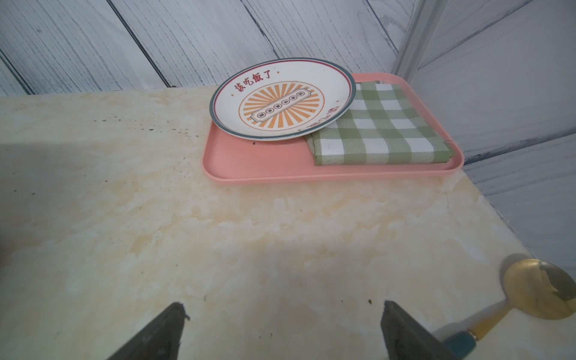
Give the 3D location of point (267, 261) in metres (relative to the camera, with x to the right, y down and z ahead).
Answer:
(-0.014, 0.059, 0.176)

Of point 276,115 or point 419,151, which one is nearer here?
point 419,151

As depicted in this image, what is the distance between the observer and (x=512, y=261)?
178mm

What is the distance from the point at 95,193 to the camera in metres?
0.22

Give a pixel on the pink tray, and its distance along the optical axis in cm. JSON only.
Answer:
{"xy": [311, 174], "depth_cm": 21.8}

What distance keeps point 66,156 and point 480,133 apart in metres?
0.52

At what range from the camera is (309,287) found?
16.4cm

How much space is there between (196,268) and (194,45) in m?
0.33

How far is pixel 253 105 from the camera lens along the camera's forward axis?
290mm

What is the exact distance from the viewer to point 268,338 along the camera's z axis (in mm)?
145

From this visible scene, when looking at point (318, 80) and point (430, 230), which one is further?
point (318, 80)

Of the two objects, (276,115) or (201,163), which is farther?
(276,115)

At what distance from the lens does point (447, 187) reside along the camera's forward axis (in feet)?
0.73

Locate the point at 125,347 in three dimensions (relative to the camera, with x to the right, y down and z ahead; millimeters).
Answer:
(-53, 49, 66)

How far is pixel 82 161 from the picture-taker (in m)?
0.24

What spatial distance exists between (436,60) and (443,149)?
178 millimetres

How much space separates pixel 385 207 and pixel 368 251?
0.166 feet

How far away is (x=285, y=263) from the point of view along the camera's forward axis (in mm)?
175

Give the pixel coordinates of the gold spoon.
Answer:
(541, 289)
